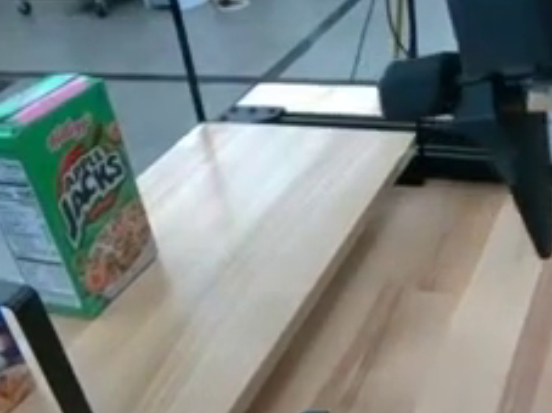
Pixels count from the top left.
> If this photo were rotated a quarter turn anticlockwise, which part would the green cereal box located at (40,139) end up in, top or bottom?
Bottom.
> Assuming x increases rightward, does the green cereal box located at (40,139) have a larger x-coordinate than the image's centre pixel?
No.
